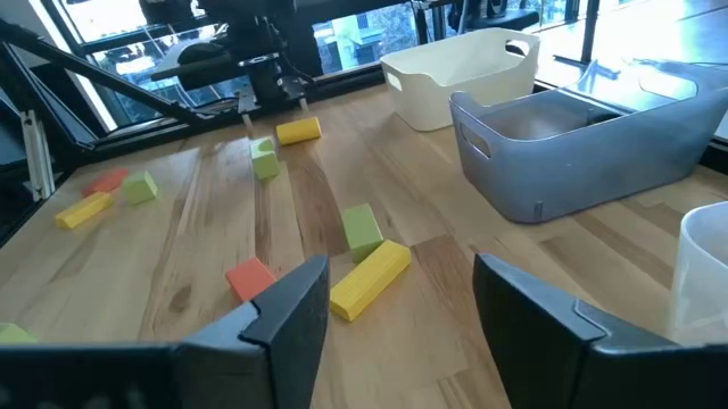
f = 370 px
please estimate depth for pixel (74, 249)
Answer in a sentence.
From where the picture was taken, pixel (74, 249) is about 0.42 m away.
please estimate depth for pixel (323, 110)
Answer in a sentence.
From where the picture was taken, pixel (323, 110) is about 0.66 m away.
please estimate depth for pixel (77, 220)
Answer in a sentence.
From where the picture was taken, pixel (77, 220) is about 0.47 m away.
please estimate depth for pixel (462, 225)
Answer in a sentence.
From where the picture was taken, pixel (462, 225) is about 0.33 m away.
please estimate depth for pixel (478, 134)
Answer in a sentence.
From where the picture was taken, pixel (478, 134) is about 0.31 m away.
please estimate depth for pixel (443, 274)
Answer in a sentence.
From where the picture was taken, pixel (443, 274) is about 0.29 m away.
